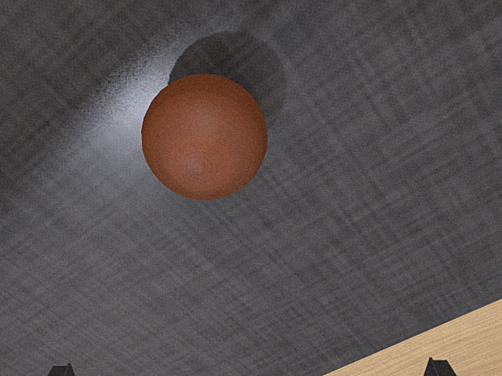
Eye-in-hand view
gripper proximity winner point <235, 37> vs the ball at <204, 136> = The ball at <204, 136>
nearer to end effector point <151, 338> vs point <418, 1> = Point <418, 1>
